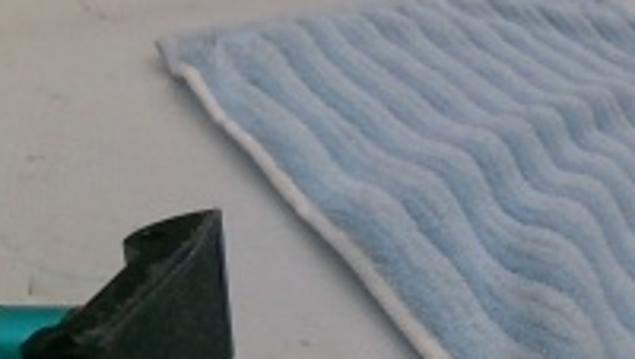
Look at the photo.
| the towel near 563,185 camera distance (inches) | 10 |
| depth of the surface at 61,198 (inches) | 8 |
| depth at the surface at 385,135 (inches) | 10 |
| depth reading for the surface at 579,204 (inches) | 9 |
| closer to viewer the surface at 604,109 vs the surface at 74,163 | surface at 74,163 |
